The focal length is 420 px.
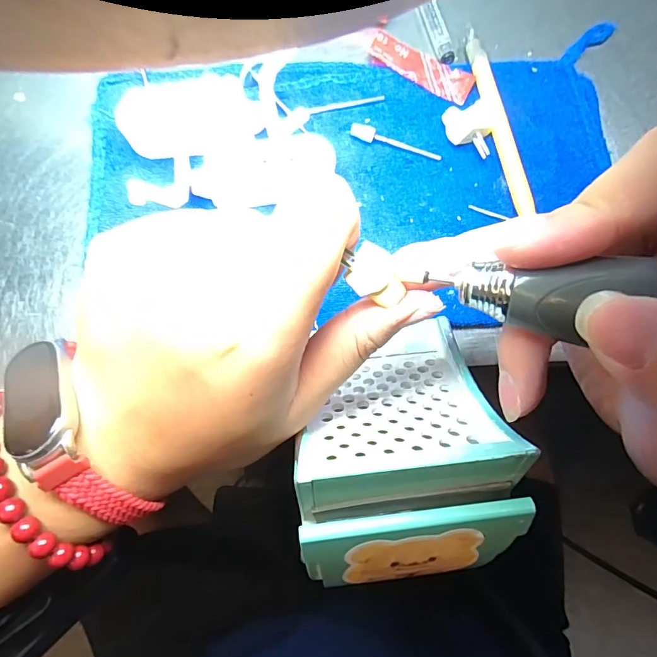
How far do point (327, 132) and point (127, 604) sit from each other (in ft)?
1.420

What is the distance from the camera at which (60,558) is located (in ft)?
0.465

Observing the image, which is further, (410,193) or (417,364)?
(410,193)

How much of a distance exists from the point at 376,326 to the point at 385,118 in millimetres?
150

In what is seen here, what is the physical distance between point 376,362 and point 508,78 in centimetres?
17.7

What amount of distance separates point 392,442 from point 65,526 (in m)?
0.117

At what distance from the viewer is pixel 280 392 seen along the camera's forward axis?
123 mm

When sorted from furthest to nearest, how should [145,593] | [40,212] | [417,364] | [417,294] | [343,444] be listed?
1. [145,593]
2. [40,212]
3. [417,364]
4. [343,444]
5. [417,294]

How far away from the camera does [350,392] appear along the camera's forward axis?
0.175 metres

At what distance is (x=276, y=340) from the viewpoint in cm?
11.1

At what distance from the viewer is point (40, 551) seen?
137 millimetres

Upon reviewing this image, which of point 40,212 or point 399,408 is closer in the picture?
point 399,408

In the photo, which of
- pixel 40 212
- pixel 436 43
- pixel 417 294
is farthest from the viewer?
pixel 436 43

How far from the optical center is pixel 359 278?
12.3cm

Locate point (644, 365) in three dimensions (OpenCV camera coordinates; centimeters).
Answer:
(6.5, 0.8, 8.7)

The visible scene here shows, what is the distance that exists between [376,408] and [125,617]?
387 mm

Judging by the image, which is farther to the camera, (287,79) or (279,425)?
(287,79)

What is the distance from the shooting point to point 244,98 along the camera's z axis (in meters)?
0.211

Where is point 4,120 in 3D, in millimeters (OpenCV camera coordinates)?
(-172, -110, 222)

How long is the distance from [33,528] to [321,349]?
111 millimetres

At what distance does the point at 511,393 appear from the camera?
125 millimetres

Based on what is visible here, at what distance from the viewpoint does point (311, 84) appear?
230 mm

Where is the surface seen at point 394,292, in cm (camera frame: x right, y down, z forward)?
(2.0, -1.1, 12.7)
